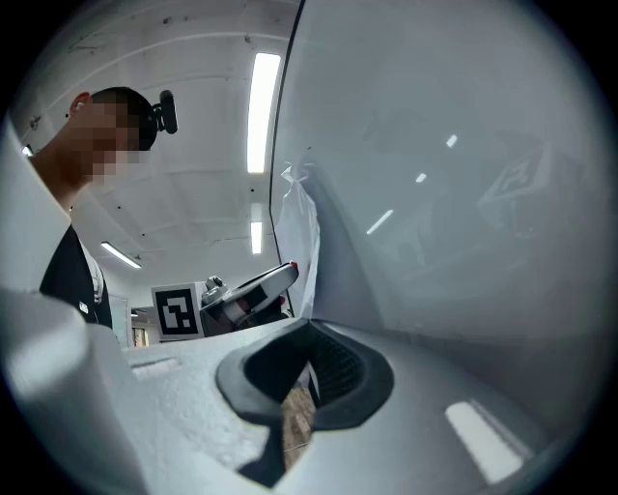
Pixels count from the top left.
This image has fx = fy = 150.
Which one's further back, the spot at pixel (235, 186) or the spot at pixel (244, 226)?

The spot at pixel (244, 226)

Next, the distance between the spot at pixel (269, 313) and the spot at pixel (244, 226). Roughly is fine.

Roughly 3.8 meters

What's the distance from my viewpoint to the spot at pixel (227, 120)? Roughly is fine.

Roughly 1.6 meters

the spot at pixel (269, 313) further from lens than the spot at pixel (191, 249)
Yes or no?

No

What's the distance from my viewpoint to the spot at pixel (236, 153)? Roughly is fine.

Roughly 2.0 meters

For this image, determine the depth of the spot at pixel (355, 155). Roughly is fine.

Roughly 0.1 meters

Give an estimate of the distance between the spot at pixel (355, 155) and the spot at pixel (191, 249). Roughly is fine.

Roughly 4.9 meters

